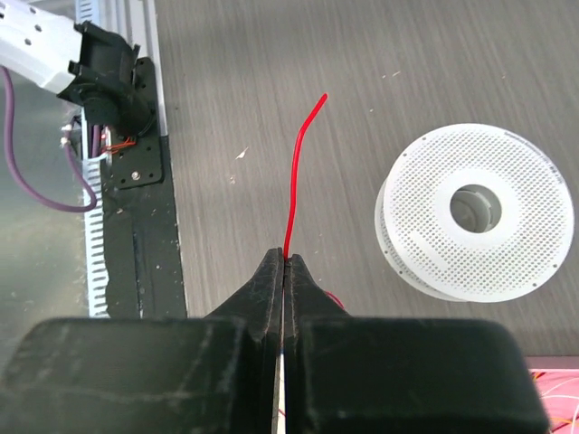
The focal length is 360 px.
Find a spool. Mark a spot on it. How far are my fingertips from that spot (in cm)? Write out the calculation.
Where the fingertips would meet: at (284, 259), depth ≈ 14.9 cm
Spool: at (475, 221), depth ≈ 44.0 cm
Ahead = object depth - fingertip depth = 44.0 - 14.9 = 29.1 cm
Right of the fingertips ≈ 23.3 cm
Down from the fingertips ≈ -1.2 cm
Straight-line distance = √(ahead² + right² + down²) = √(29.1² + 23.3² + (-1.2)²) = 37.3 cm
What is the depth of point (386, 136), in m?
0.475
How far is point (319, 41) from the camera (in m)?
0.515
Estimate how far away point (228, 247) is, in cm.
46.0
